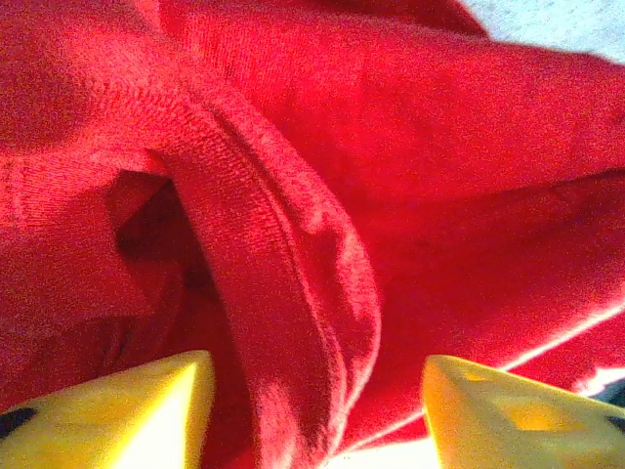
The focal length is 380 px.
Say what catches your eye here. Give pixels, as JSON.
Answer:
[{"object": "t-shirt", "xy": [293, 293]}]

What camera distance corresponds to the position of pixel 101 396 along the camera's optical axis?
71 millimetres

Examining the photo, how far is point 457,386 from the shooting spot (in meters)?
0.074

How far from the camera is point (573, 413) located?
64mm

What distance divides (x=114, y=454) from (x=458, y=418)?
2.38 inches

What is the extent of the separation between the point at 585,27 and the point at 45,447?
38.0 centimetres

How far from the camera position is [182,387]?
0.076 meters

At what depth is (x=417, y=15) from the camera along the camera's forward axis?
7.91 inches

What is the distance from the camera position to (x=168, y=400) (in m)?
0.070

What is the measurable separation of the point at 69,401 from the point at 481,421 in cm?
7.2

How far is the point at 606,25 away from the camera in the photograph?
0.291m

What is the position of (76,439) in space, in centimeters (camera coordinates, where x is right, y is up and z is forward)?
(-3.7, -3.2, 5.9)

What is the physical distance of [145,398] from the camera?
69 millimetres

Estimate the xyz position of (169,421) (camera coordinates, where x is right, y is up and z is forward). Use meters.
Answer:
(-0.027, -0.035, 0.071)
